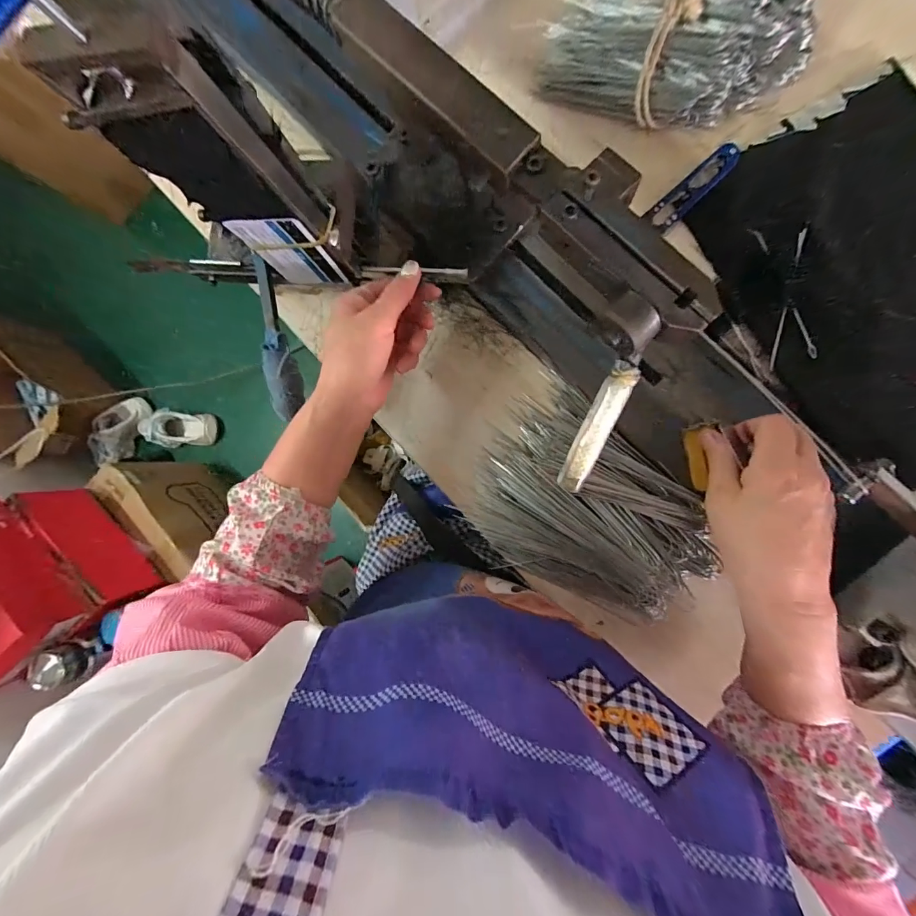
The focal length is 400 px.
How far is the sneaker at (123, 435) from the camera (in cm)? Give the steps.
Edges: (131, 397), (100, 466)
Real size parallel to the image plane ≈ 22.2 cm
Apparent size = √((131 - 100)² + (466 - 397)²) = 76 px
Distance = focal length × real size / apparent size = 400 × 22.2 / 76 = 116.8 cm
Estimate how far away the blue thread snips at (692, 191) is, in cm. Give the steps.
Edges: (654, 225), (738, 147)
Real size parallel to the image plane ≈ 10.4 cm
Apparent size = √((738 - 654)² + (225 - 147)²) = 115 px
Distance = focal length × real size / apparent size = 400 × 10.4 / 115 = 36.2 cm
